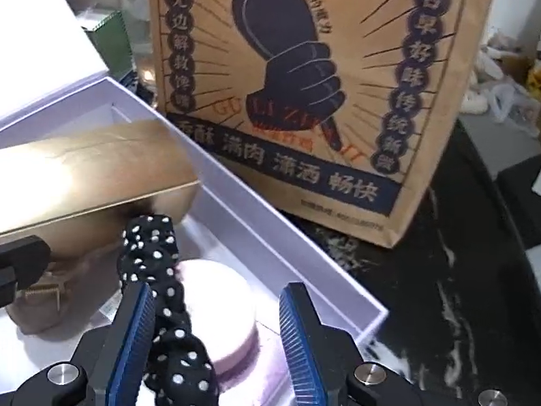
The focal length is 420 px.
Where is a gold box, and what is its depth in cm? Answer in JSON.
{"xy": [82, 180], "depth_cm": 17.5}
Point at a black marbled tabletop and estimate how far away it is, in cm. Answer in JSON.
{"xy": [430, 296], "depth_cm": 20.4}
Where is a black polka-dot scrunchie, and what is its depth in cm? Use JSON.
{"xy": [177, 343], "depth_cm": 13.5}
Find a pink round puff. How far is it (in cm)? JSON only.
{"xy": [225, 296], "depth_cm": 17.0}
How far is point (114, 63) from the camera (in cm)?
33.3
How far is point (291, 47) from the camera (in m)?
0.18
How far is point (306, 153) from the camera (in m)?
0.21
